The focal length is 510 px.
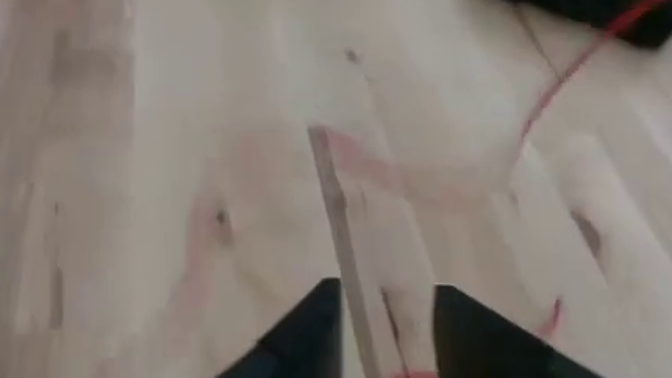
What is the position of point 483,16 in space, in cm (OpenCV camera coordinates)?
(10.7, -12.4, 36.9)

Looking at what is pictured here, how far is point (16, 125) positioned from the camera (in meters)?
0.254

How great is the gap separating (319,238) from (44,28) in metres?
0.208

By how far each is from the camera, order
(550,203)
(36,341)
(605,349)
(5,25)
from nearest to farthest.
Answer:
(36,341) < (605,349) < (550,203) < (5,25)

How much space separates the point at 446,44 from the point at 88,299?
0.264m

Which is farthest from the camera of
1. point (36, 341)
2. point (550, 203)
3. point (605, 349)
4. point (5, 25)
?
point (5, 25)

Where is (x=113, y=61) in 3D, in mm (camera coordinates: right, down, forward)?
(-126, -72, 291)

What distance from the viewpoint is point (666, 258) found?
0.260 m

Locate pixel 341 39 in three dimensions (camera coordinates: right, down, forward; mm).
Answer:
(4, -95, 330)

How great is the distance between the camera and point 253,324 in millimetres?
209

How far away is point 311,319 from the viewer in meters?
0.083

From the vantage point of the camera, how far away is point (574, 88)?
0.334 meters

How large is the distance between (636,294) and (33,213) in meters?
0.287

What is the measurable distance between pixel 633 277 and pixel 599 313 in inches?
1.29

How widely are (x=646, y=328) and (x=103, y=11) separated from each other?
1.139 ft

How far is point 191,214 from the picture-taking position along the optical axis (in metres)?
0.237

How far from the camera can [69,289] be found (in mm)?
207

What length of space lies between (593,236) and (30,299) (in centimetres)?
26.6

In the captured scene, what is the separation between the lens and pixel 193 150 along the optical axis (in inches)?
10.23

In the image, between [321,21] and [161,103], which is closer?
[161,103]

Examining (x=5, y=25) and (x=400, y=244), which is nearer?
(x=400, y=244)

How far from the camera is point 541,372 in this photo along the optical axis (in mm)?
66

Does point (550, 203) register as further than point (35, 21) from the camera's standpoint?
No
